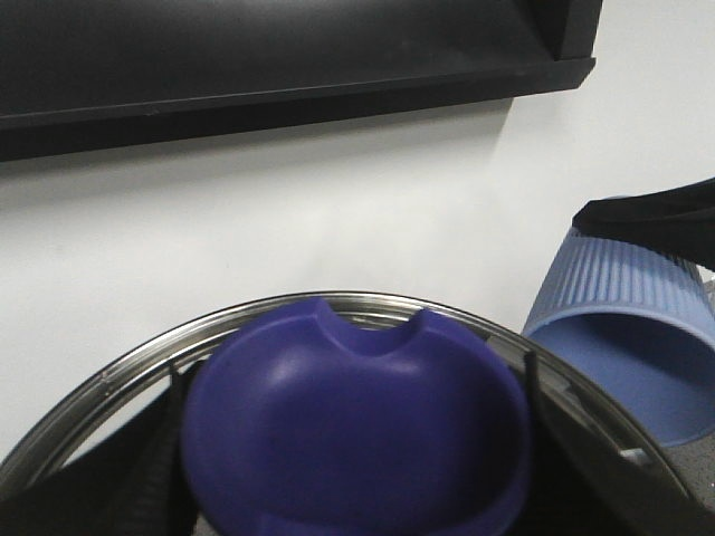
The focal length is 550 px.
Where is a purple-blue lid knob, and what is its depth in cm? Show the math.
Location: (331, 427)
Endpoints: (184, 417), (527, 417)
Span in the image = 527 - 184 = 343 px
True span ≈ 5.2 cm
Distance = focal length · true span / span in the image = 550 · 5.2 / 343 = 8.3 cm
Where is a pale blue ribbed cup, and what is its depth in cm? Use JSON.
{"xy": [621, 309], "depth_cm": 21.8}
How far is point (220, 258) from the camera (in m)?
0.410
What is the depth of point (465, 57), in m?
0.390
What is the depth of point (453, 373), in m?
0.092
